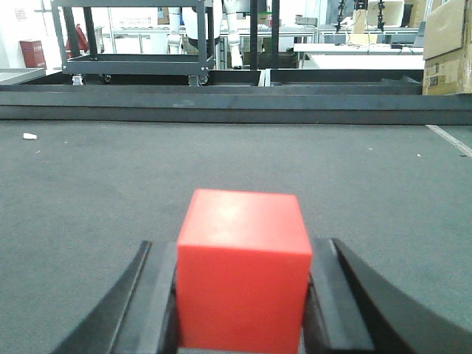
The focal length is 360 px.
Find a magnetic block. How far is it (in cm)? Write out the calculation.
Location: (245, 248)
Opposite edges: (177, 267), (308, 275)
Apparent size = sqrt((308 - 177)^2 + (275 - 267)^2) = 131 px
Real size ≈ 3.7 cm
Distance from the camera = focal length * real size / apparent size = 360 * 3.7 / 131 = 10.2 cm
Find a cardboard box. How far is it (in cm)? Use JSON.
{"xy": [448, 46], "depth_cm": 94.3}
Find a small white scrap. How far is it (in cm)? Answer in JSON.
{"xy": [28, 136], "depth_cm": 88.2}
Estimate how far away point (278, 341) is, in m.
0.112
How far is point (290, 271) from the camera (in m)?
0.100
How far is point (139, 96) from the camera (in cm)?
97.0
